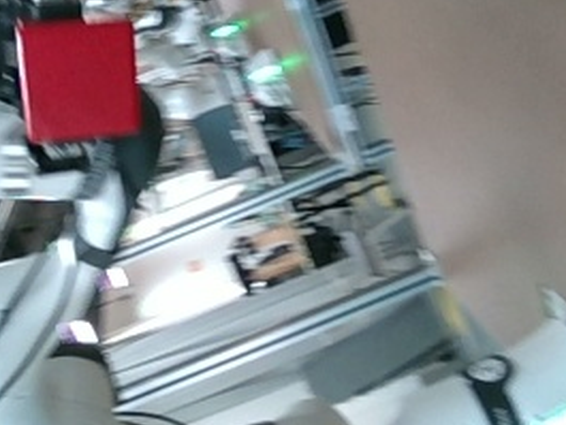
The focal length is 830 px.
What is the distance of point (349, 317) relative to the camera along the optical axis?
5.684ft

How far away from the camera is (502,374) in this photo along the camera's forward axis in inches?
38.77

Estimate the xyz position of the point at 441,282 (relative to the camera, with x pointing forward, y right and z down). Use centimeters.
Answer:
(171.6, 31.6, 14.0)

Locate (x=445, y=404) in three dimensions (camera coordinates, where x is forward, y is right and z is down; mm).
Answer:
(974, 183, 218)

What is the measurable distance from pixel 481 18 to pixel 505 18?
0.059 metres

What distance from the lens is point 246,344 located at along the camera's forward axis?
1.756 m

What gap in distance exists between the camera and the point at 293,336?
1699 millimetres

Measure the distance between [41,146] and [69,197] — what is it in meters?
0.063

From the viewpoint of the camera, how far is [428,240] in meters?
1.668

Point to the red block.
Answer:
(77,80)

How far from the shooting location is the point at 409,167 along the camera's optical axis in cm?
156.8

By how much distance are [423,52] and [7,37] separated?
2.642ft

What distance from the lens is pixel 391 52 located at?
1.335 metres

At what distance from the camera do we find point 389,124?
1587 mm

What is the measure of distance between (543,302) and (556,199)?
9.29 inches
